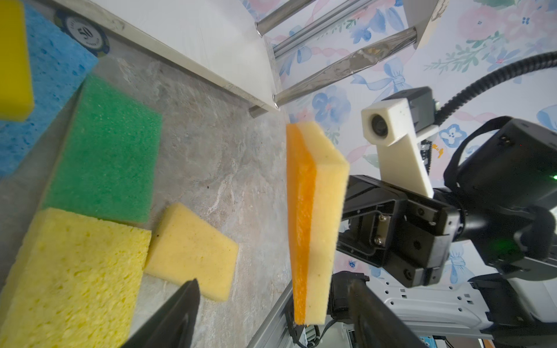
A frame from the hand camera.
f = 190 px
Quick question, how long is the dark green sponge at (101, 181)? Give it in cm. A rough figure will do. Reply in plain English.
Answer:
Taking its longest dimension, the dark green sponge at (101, 181) measures about 11 cm.
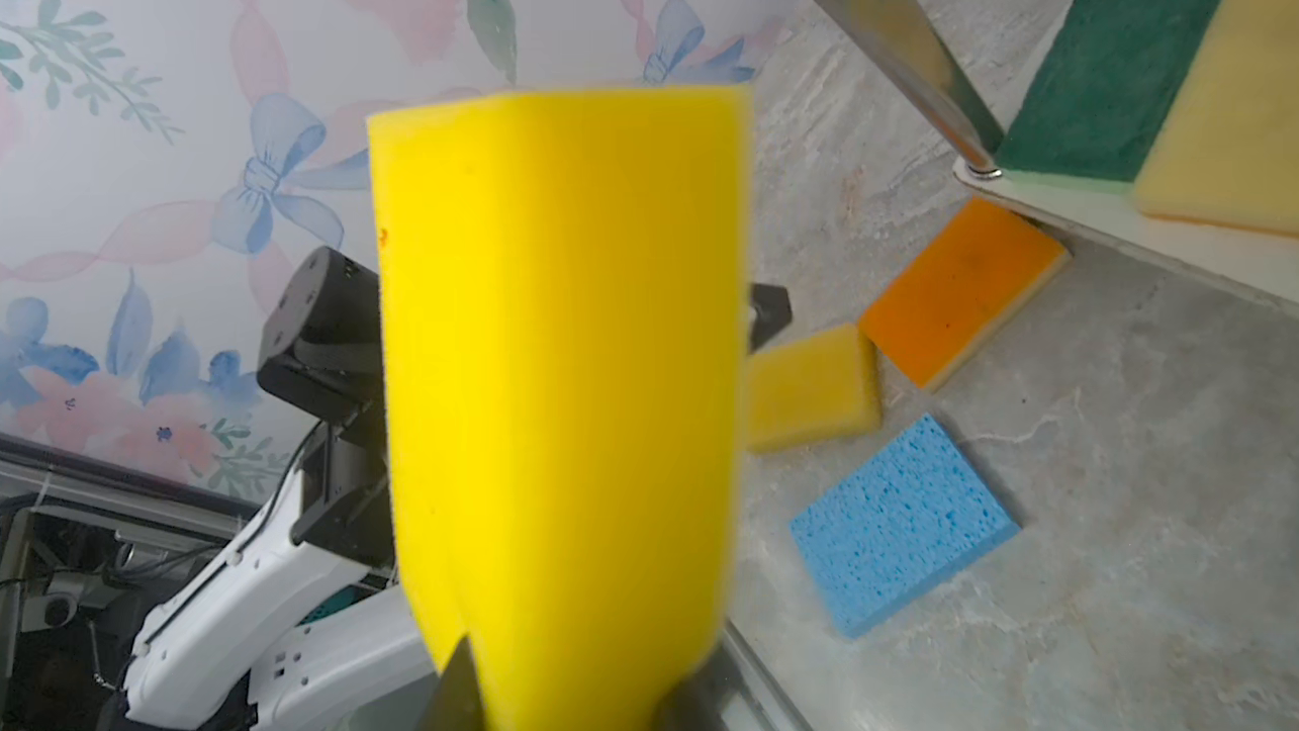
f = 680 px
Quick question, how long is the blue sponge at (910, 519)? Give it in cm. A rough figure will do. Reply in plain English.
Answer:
Taking its longest dimension, the blue sponge at (910, 519) measures about 12 cm.
